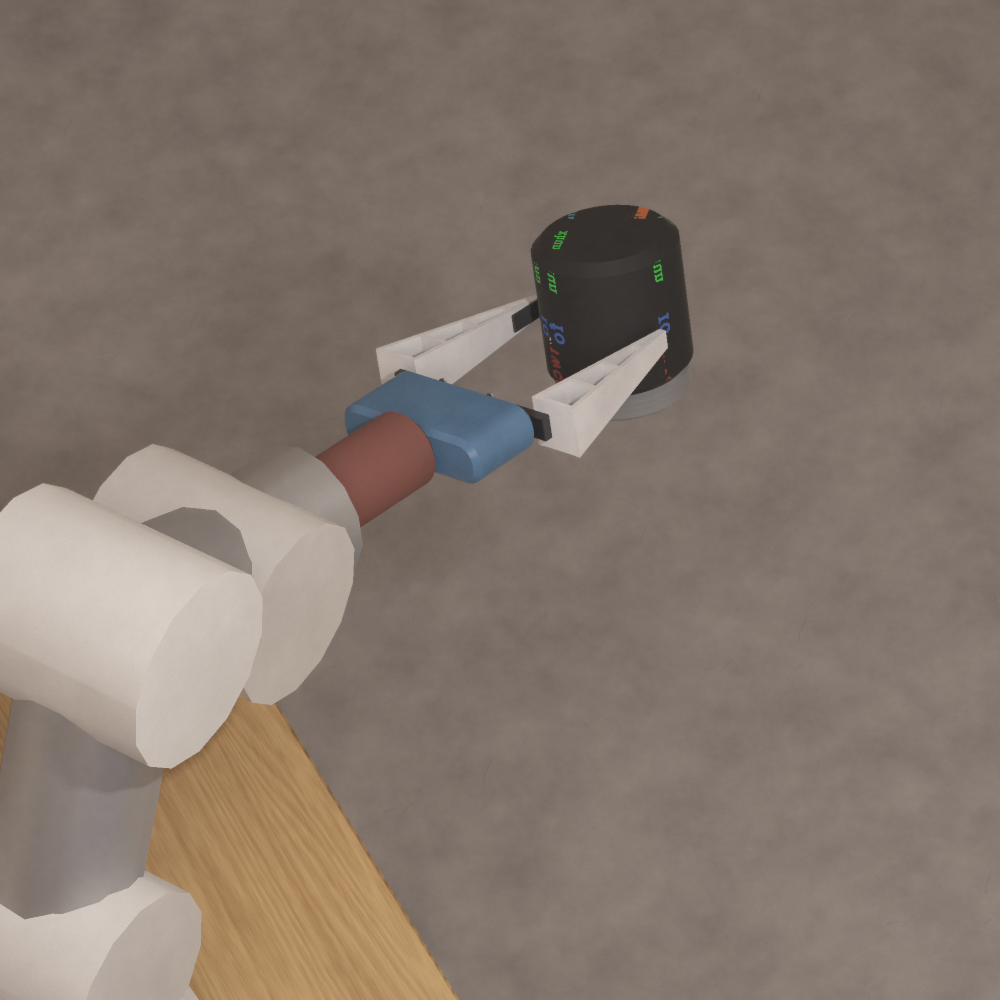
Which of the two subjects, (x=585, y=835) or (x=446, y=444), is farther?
(x=585, y=835)

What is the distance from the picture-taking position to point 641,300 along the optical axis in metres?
2.12

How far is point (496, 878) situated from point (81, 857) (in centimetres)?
127.1

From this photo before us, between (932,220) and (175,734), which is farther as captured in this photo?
(932,220)

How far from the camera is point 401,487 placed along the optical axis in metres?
2.04

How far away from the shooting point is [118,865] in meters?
1.84

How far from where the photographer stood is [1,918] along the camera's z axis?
1844mm

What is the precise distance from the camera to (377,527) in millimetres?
3322

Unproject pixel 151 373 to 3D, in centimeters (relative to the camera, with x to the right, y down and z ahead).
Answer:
(-30.4, -11.0, 345.6)

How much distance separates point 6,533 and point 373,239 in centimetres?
177.8

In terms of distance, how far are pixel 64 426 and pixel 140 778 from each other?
1626 mm

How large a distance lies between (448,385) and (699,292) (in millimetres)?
1409

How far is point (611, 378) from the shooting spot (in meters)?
2.08

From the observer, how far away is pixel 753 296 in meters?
3.47

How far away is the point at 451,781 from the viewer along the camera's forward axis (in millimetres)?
3140

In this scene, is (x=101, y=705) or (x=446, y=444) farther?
(x=446, y=444)

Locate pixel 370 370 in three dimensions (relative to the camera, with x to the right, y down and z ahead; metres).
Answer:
(-0.112, -0.112, 3.442)
